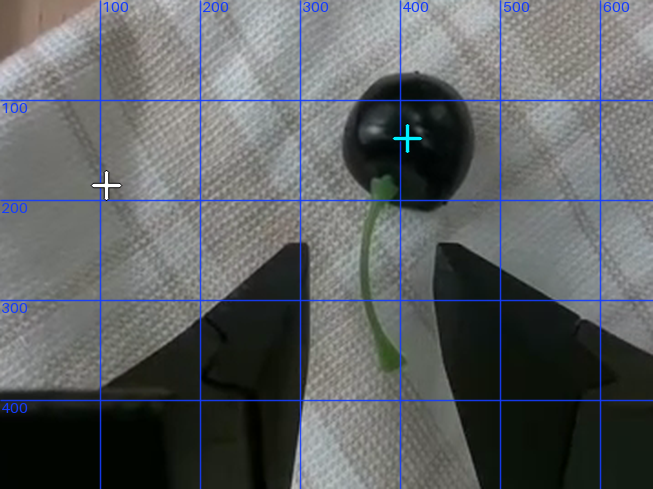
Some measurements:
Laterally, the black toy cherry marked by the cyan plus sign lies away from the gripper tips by 4 millimetres right.
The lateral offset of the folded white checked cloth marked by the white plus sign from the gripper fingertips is 54 millimetres left.
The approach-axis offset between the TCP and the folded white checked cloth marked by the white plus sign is 13 millimetres.
